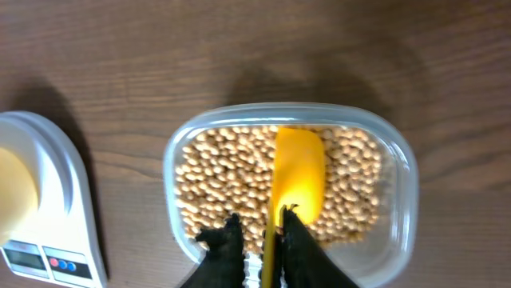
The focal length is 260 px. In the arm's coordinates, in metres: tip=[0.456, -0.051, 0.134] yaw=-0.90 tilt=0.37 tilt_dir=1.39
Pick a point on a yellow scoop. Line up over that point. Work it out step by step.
Yellow scoop: pixel (299, 172)
Where the gripper would land: (281, 182)
Gap right in the picture ≈ 0.010 m
Gap up in the picture ≈ 0.006 m
Picture right, in the arm's axes = (cos(yaw), sin(yaw)) = (cos(-0.90), sin(-0.90)) = (0.622, -0.783)
Picture up, in the arm's axes = (-sin(yaw), cos(yaw)) = (0.783, 0.622)
Move = gap right × picture right + gap up × picture up = 0.010 × (0.622, -0.783) + 0.006 × (0.783, 0.622) = (0.011, -0.004) m
Goal = tip + move = (0.456, -0.051) + (0.011, -0.004) = (0.467, -0.055) m
Length of the move = √(0.011² + (-0.004)²) = 0.012 m
Lined up before moving (within 0.02 m)? 0.012 < 0.02, so yes
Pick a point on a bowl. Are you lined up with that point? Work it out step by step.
Bowl: pixel (373, 259)
Where the gripper would land: (281, 182)
Gap right in the picture ≈ 0.059 m
Gap up in the picture ≈ -0.052 m
Picture right, in the arm's axes = (cos(yaw), sin(yaw)) = (cos(-0.90), sin(-0.90)) = (0.622, -0.783)
Picture up, in the arm's axes = (-sin(yaw), cos(yaw)) = (0.783, 0.622)
Move = gap right × picture right + gap up × picture up = 0.059 × (0.622, -0.783) + (-0.052) × (0.783, 0.622) = (-0.004, -0.079) m
Goal = tip + move = (0.456, -0.051) + (-0.004, -0.079) = (0.452, -0.130) m
Length of the move = √((-0.004)² + (-0.079)²) = 0.079 m
Lined up (within 0.02 m)? 0.079 ≥ 0.02, so no
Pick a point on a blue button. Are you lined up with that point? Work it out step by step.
Blue button: pixel (72, 266)
Where the gripper would land: (281, 182)
Gap right in the picture ≈ -0.264 m
Gap up in the picture ≈ -0.148 m
Picture right, in the arm's axes = (cos(yaw), sin(yaw)) = (cos(-0.90), sin(-0.90)) = (0.622, -0.783)
Picture up, in the arm's axes = (-sin(yaw), cos(yaw)) = (0.783, 0.622)
Move = gap right × picture right + gap up × picture up = -0.264 × (0.622, -0.783) + (-0.148) × (0.783, 0.622) = (-0.280, 0.115) m
Goal = tip + move = (0.456, -0.051) + (-0.280, 0.115) = (0.176, 0.064) m
Length of the move = √((-0.280)² + 0.115²) = 0.303 m
Lined up (within 0.02 m)? 0.303 ≥ 0.02, so no
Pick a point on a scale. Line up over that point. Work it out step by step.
Scale: pixel (50, 252)
Where the gripper would land: (281, 182)
Gap right in the picture ≈ -0.292 m
Gap up in the picture ≈ -0.131 m
Picture right, in the arm's axes = (cos(yaw), sin(yaw)) = (cos(-0.90), sin(-0.90)) = (0.622, -0.783)
Picture up, in the arm's axes = (-sin(yaw), cos(yaw)) = (0.783, 0.622)
Move = gap right × picture right + gap up × picture up = -0.292 × (0.622, -0.783) + (-0.131) × (0.783, 0.622) = (-0.284, 0.147) m
Goal = tip + move = (0.456, -0.051) + (-0.284, 0.147) = (0.172, 0.096) m
Length of the move = √((-0.284)² + 0.147²) = 0.320 m
Lined up before moving (within 0.02 m)? 0.320 ≥ 0.02, so no
